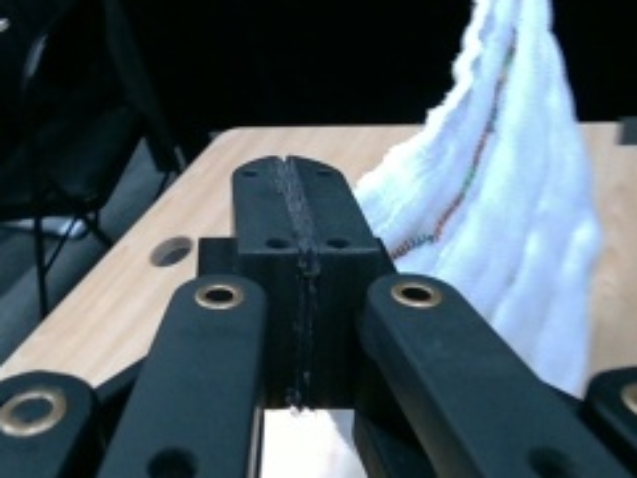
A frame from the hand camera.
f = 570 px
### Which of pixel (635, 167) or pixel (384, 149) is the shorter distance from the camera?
pixel (635, 167)

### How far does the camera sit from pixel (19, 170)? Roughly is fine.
~1462 millimeters

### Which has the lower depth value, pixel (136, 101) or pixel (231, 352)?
pixel (231, 352)

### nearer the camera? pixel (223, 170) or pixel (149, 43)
pixel (223, 170)

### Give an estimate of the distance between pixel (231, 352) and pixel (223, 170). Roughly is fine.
~667 millimeters

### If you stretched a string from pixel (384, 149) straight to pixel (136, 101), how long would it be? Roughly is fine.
~1052 millimeters

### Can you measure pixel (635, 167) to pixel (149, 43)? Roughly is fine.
~1029 millimeters

